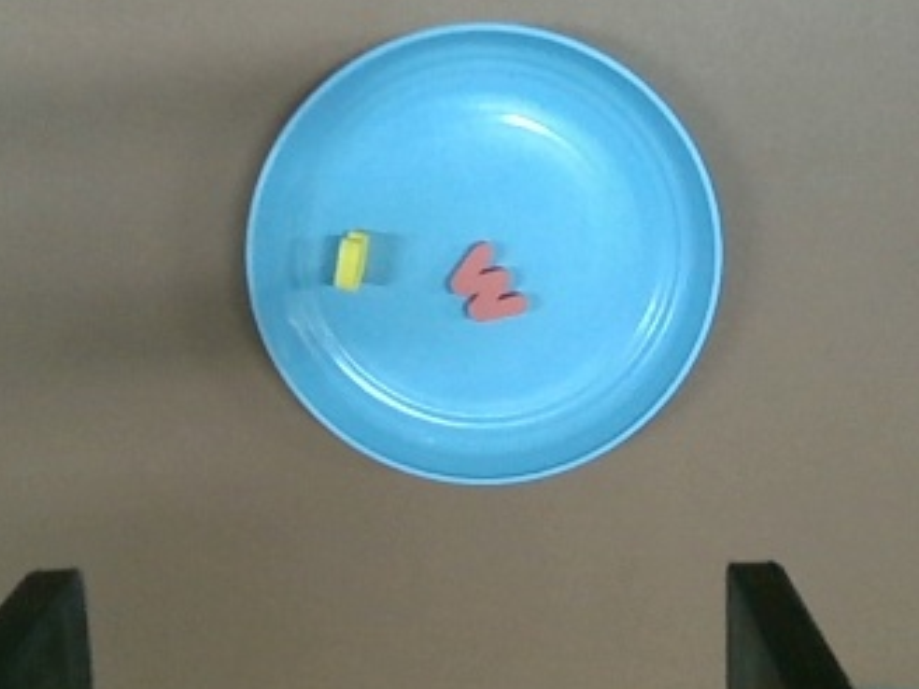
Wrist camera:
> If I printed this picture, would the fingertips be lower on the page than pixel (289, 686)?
No.
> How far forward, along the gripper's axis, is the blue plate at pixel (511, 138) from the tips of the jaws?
About 12.0 inches, forward only.
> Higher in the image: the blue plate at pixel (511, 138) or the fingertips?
The blue plate at pixel (511, 138) is higher in the image.
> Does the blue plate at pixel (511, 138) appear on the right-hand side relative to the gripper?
yes
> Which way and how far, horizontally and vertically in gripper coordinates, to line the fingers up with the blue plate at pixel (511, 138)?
You'd move 1.0 inches right and 1.8 inches up.
